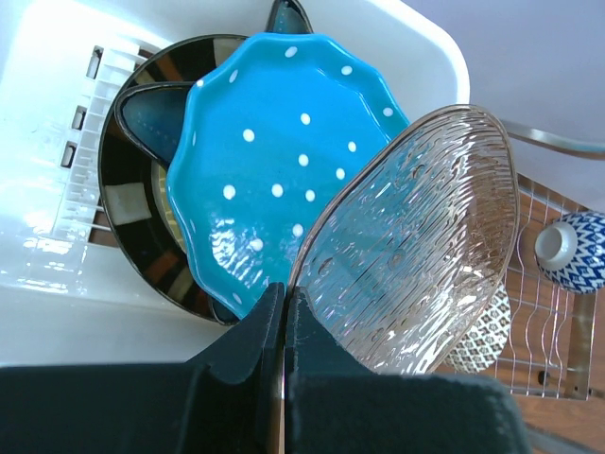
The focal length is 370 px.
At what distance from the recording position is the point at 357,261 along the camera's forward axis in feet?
0.545

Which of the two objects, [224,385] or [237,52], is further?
[237,52]

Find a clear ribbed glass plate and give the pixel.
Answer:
(416, 246)

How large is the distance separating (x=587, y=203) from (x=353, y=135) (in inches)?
20.52

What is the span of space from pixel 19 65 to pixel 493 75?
16.14 inches

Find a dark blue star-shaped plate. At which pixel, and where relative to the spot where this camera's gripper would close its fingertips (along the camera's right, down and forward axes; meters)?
(152, 117), offset (-0.080, -0.087, 0.058)

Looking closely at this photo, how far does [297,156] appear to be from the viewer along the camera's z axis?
0.243 m

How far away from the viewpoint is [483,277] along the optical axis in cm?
22.0

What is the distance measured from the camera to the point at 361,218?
0.516 feet

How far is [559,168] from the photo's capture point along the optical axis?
1.616ft

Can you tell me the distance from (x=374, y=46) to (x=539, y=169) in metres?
0.343

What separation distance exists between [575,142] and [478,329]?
0.178 metres

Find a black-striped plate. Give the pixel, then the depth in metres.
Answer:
(128, 202), 0.239 metres

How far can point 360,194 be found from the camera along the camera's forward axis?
0.152 meters

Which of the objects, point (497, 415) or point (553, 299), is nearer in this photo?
point (497, 415)

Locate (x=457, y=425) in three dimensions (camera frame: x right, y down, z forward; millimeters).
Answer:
(12, 16, 30)

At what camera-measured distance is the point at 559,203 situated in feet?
1.840

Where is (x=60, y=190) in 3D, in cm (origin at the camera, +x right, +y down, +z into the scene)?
(-19.4, -3.1, 28.4)

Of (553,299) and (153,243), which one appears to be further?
(553,299)

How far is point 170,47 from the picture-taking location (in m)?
0.253

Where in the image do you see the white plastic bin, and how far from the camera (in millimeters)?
[57, 274], 281 millimeters
